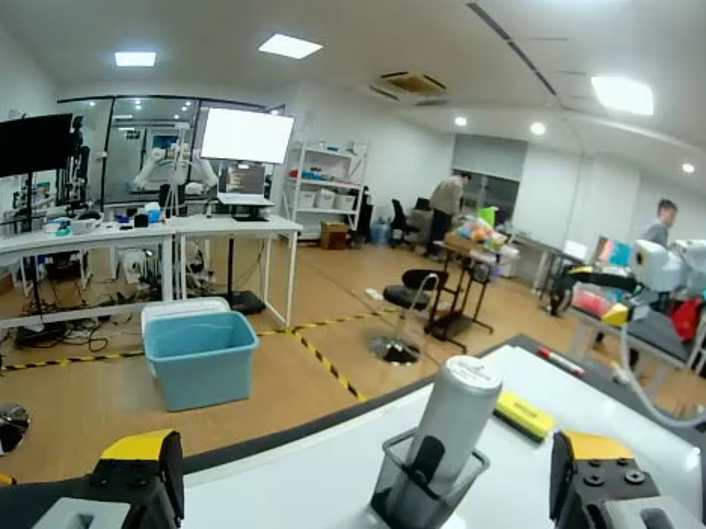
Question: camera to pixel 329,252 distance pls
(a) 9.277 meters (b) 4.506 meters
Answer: (b)

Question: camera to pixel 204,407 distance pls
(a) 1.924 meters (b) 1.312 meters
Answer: (b)

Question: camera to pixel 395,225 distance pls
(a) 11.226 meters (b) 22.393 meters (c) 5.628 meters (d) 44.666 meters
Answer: (c)

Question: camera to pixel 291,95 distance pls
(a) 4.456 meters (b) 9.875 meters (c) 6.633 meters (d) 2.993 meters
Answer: (a)

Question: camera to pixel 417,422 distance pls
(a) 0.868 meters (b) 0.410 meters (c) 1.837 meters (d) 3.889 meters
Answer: (b)

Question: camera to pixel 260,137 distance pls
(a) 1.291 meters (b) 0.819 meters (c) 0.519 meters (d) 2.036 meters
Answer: (d)

